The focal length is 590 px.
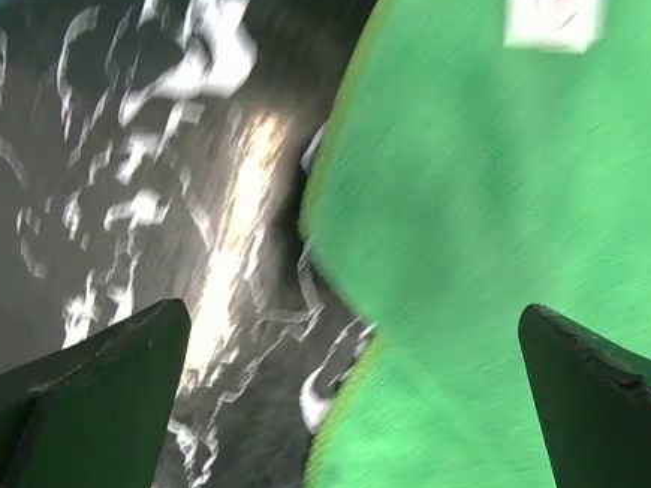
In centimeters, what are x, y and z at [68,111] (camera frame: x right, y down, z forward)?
(-8.7, -4.5, 20.3)

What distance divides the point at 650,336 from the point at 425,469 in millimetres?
94

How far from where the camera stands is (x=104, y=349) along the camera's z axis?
0.11m

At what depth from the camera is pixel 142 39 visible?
19.6 centimetres

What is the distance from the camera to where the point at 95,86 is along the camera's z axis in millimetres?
201

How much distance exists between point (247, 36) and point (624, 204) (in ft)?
0.45

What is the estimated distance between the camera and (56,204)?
0.21 metres

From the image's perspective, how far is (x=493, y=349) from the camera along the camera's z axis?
20.4 cm

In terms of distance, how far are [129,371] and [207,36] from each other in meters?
0.12

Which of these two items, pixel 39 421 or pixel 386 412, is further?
pixel 386 412

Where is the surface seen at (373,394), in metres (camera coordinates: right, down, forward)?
(0.018, 0.055, 0.213)

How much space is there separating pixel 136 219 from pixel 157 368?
9.1 cm

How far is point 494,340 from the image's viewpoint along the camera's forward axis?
0.667 feet

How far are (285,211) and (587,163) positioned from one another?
0.10 metres

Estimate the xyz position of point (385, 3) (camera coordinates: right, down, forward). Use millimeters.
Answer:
(19, -76, 184)

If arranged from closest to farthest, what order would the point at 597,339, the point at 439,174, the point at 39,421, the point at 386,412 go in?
1. the point at 39,421
2. the point at 597,339
3. the point at 439,174
4. the point at 386,412

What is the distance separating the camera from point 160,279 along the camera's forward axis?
212 mm

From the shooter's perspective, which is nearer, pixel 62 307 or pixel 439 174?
pixel 439 174

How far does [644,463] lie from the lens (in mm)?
85

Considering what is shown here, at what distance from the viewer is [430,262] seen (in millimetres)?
200

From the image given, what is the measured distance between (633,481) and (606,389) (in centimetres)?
1.6

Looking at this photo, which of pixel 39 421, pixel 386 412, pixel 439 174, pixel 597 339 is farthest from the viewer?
pixel 386 412

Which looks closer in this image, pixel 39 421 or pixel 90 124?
pixel 39 421
